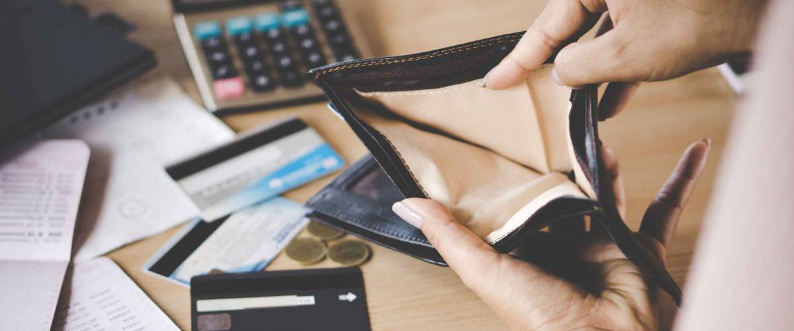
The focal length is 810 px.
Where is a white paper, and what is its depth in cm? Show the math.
Position in the image: (136, 162)
Edges: (92, 257), (173, 81)
Span in the image = sqrt((173 - 92)**2 + (257 - 81)**2) = 194 px
Actual span ~ 10.3 cm
Distance from the camera = focal length * actual span / span in the image = 810 * 10.3 / 194 = 43.0 cm
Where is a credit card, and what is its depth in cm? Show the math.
Position in the image: (255, 167)
Edges: (182, 189), (329, 146)
Span in the image = sqrt((329 - 182)**2 + (189 - 146)**2) = 153 px
Actual span ~ 8.0 cm
Distance from the camera = focal length * actual span / span in the image = 810 * 8.0 / 153 = 42.4 cm
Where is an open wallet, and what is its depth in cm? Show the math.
Position in the image: (469, 153)
Edges: (310, 74), (679, 290)
Span in the image = sqrt((679 - 310)**2 + (290 - 74)**2) = 428 px
Actual span ~ 18.6 cm
Distance from the camera = focal length * actual span / span in the image = 810 * 18.6 / 428 = 35.2 cm
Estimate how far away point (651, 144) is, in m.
0.446
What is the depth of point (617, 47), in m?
0.343
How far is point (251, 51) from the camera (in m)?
0.471
